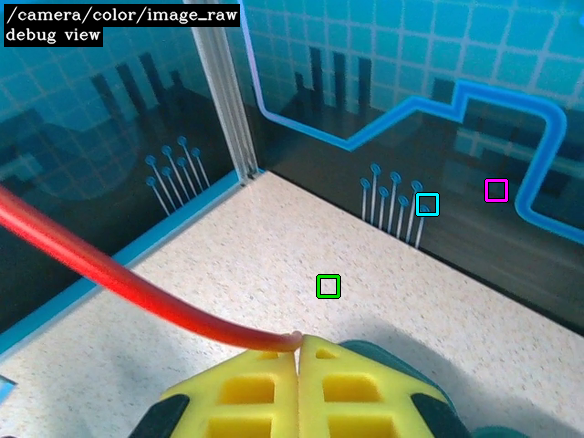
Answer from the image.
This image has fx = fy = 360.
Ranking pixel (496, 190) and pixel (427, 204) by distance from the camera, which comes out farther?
Probably pixel (427, 204).

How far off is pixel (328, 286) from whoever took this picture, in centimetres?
Somewhere near 58 centimetres.

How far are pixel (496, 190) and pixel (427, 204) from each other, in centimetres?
About 11 centimetres, straight-line.

